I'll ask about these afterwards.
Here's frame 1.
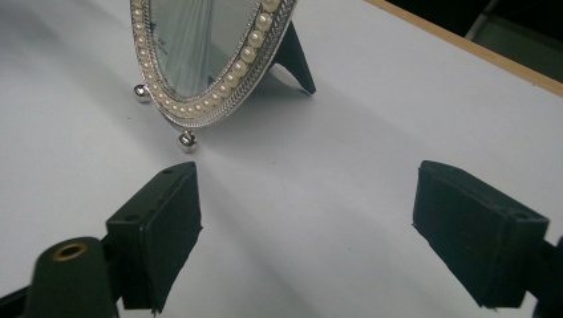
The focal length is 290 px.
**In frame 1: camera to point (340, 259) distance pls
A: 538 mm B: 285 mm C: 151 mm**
C

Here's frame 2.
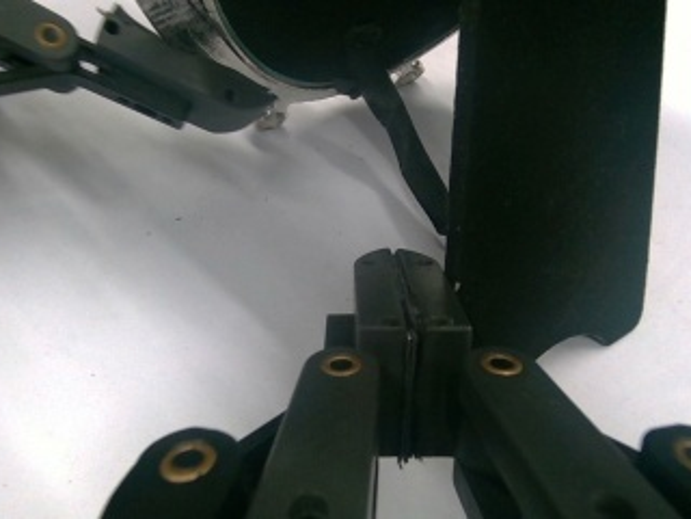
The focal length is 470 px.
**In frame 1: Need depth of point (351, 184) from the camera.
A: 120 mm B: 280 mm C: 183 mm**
C

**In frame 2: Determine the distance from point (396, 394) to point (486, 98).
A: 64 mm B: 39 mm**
A

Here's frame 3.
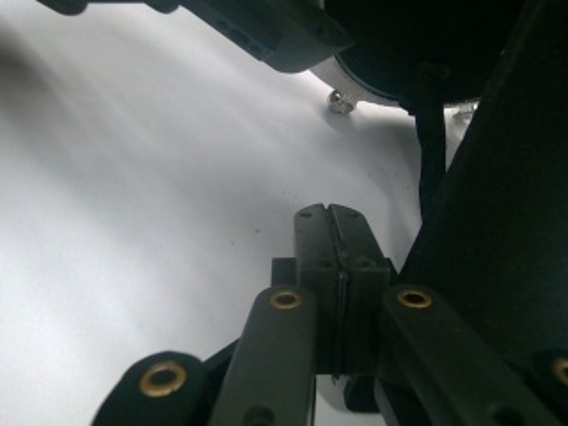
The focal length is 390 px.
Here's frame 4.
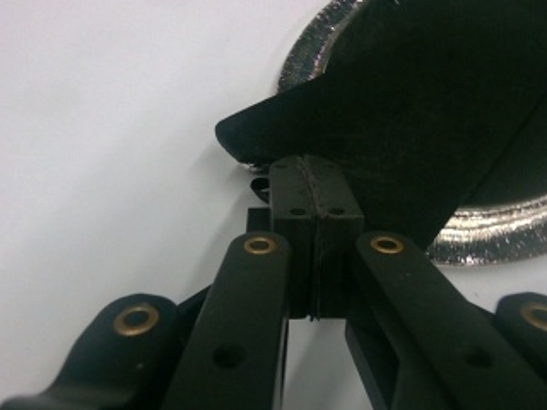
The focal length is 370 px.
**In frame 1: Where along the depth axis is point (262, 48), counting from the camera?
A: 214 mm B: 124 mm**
B

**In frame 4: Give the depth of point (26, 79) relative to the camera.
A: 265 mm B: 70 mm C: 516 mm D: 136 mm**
D

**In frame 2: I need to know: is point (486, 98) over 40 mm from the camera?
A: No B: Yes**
B

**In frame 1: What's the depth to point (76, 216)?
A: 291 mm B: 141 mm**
B

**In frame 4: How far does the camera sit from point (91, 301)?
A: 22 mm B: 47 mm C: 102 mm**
C

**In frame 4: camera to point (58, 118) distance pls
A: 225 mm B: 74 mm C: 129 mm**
C

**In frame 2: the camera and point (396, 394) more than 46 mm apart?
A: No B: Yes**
B

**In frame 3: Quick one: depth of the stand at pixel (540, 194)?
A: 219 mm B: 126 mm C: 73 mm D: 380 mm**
C

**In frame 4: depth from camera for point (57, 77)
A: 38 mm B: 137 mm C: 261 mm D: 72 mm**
B

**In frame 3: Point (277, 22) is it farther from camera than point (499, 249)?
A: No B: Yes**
B

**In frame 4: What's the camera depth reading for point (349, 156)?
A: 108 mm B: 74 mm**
A

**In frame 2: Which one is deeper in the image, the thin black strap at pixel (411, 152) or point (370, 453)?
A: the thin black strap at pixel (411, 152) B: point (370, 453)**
A

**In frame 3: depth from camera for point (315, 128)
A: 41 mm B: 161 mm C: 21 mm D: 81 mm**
B

